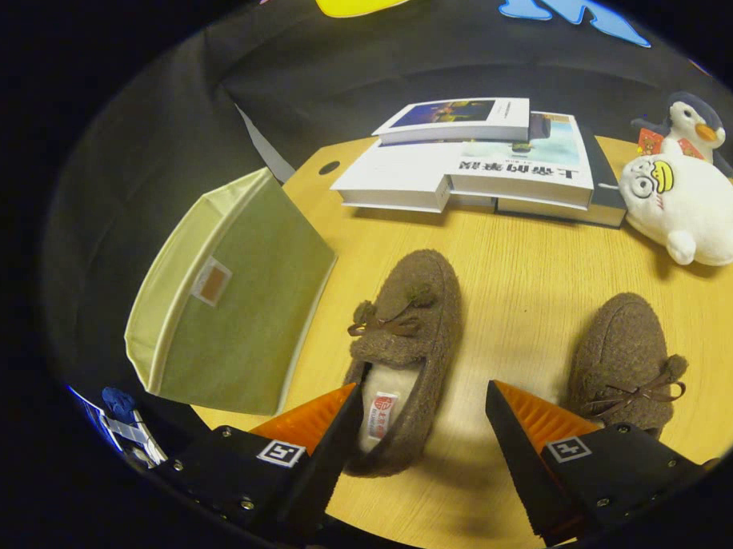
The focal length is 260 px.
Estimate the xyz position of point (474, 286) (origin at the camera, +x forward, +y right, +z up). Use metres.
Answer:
(0.262, 0.113, -0.014)

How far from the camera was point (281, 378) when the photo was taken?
0.934ft

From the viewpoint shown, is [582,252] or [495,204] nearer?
[582,252]

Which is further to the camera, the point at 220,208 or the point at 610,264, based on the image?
the point at 220,208

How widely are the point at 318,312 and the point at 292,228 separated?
0.13 metres

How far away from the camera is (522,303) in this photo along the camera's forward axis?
0.737ft

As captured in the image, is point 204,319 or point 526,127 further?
point 526,127

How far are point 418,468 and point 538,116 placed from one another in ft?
1.90

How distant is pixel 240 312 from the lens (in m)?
0.24

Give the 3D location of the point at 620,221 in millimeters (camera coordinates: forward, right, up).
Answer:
(195, 292, 80)

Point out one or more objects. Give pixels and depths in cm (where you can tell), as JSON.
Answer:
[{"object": "storage box", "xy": [234, 298], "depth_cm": 23.1}, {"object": "white plush toy", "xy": [686, 206]}, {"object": "penguin plush", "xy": [694, 126]}, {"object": "wooden table", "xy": [530, 258], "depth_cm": 24.7}]

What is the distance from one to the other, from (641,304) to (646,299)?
7.7cm

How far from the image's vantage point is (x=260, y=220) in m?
0.25

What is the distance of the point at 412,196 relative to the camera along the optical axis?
0.29 m

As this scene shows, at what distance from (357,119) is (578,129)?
571mm

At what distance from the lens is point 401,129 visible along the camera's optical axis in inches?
13.48

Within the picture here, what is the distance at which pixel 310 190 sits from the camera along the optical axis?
0.57 meters

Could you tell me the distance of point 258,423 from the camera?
0.932 feet
